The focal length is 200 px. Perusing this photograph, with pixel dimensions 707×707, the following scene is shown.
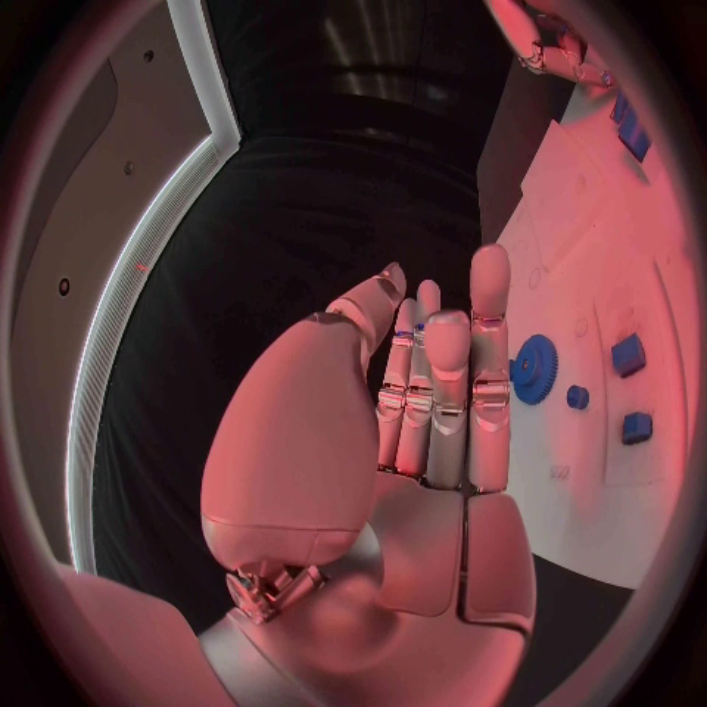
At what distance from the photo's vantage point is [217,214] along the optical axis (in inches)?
33.99

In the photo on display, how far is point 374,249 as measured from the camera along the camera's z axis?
2.337 ft

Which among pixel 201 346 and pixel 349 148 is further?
pixel 349 148

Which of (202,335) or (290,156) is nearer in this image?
(202,335)

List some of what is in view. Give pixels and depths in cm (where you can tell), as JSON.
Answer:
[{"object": "gear", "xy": [533, 367], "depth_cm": 14.9}, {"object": "board", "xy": [582, 243]}]

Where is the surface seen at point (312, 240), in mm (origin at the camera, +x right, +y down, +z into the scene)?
(-174, -362, 741)

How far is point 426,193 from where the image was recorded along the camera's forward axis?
0.778m

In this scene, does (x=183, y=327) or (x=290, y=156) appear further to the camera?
(x=290, y=156)

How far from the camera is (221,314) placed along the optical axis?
27.16 inches

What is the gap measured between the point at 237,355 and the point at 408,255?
2.263 feet

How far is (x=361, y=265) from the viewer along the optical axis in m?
0.697

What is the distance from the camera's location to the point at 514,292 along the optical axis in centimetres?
23.5

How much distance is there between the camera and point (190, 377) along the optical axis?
2.071 feet

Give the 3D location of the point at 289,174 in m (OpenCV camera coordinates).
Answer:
(-0.360, -0.770, 0.876)

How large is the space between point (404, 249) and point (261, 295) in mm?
557

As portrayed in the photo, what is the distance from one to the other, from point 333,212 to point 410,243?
341 mm

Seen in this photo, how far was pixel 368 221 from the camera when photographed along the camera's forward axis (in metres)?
0.749

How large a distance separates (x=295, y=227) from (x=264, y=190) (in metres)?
0.357
